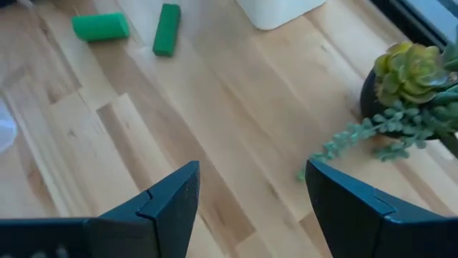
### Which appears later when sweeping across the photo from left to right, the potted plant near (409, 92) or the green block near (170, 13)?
The potted plant.

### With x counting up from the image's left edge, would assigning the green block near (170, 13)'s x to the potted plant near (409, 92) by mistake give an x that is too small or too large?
Too small.

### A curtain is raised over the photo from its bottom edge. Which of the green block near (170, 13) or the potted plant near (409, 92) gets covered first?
The potted plant.

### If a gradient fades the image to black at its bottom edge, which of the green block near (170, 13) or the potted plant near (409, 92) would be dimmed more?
The potted plant.

